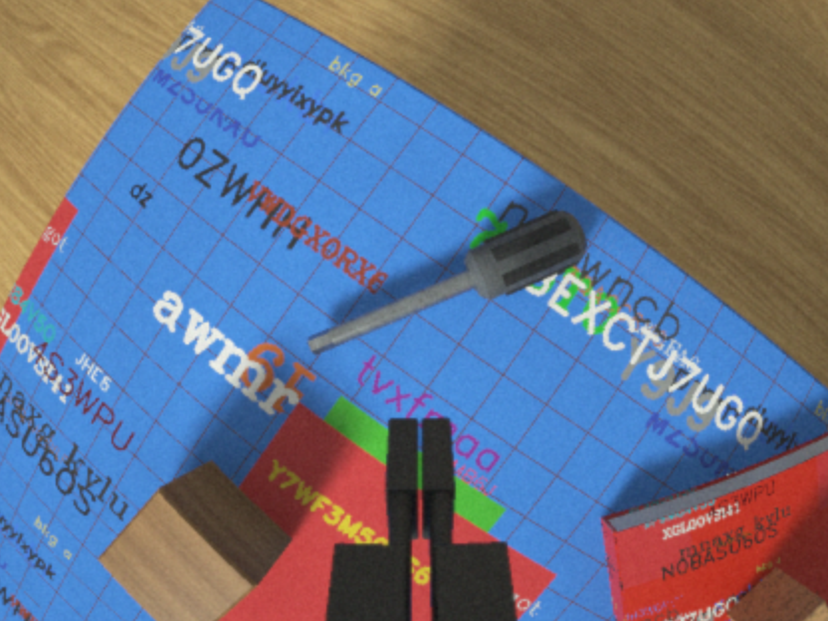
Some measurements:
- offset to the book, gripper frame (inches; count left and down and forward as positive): -5.1, +3.5, +0.0
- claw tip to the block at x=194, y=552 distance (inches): 4.0
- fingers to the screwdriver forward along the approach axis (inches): 2.9
